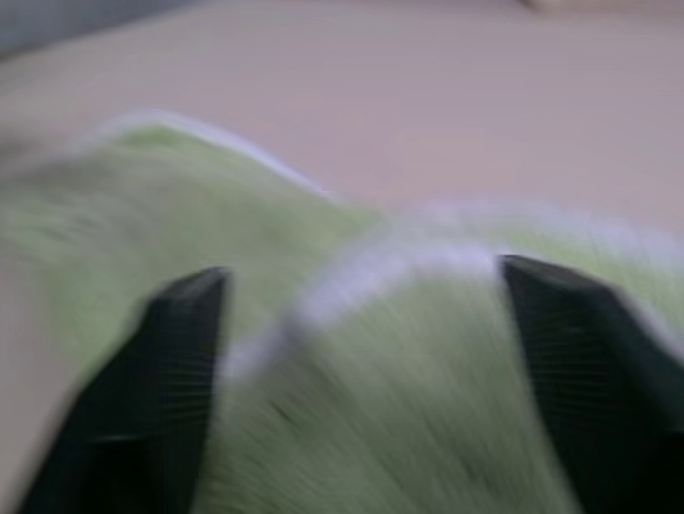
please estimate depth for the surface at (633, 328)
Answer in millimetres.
About 73mm from the camera.
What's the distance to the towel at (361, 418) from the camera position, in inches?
The towel at (361, 418) sits about 4.3in away.
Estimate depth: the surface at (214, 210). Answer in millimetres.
It's about 204mm away.
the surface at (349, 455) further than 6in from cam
no
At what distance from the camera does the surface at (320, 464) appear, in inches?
Maybe 4.0in.
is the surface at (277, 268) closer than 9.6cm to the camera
no
